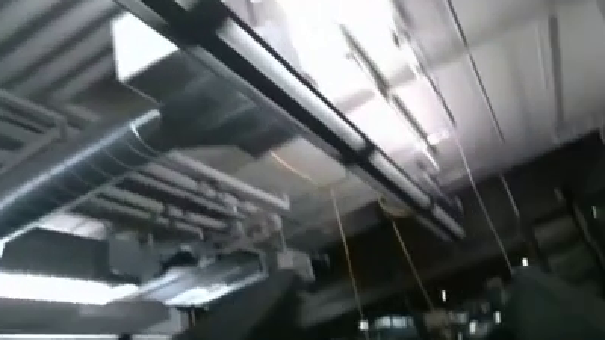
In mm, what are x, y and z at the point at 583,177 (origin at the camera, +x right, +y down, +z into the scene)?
(2420, 57, 3949)

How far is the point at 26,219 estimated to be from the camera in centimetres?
290.6

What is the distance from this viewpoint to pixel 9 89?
2.57 m

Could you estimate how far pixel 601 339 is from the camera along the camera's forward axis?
2.65 inches

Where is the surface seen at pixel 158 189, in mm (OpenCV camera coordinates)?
(-1034, 151, 3731)

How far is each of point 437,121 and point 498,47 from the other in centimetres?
72.8

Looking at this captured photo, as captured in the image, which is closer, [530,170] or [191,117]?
[191,117]

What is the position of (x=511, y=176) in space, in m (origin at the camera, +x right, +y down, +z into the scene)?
(1.904, 0.051, 4.257)

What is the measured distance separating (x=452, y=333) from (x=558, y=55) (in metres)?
2.46

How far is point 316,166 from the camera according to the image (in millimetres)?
3927

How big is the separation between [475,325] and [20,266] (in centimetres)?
345.8

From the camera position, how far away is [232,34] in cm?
164.5

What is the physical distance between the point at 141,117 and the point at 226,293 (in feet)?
10.02

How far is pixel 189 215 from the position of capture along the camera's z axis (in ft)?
13.68

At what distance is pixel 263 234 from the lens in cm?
467.0

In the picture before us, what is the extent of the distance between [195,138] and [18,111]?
92.0cm

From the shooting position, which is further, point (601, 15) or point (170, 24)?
point (601, 15)

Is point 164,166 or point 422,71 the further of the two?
point 164,166

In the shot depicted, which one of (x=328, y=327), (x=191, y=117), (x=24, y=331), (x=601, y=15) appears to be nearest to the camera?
(x=191, y=117)

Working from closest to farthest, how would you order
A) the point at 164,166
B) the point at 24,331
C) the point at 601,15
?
the point at 601,15
the point at 164,166
the point at 24,331

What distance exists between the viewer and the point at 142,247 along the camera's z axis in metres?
4.18

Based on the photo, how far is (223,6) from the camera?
5.180ft

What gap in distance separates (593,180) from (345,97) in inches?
96.59
